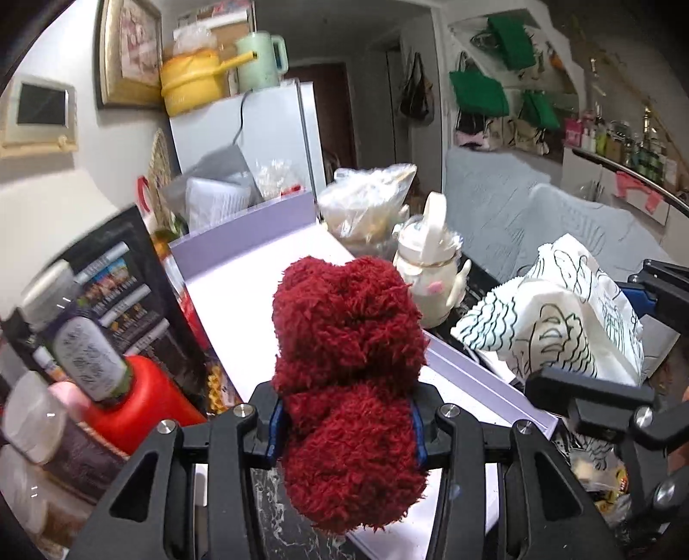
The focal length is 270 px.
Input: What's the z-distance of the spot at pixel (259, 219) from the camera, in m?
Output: 0.347 metres
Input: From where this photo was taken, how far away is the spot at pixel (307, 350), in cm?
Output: 7.5 centimetres
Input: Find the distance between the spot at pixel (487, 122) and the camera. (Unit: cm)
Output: 140.5 centimetres
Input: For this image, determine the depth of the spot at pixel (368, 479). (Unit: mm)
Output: 60 millimetres
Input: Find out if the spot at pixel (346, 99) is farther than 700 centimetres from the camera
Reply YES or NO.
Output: NO
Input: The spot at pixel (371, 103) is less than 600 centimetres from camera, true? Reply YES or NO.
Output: YES
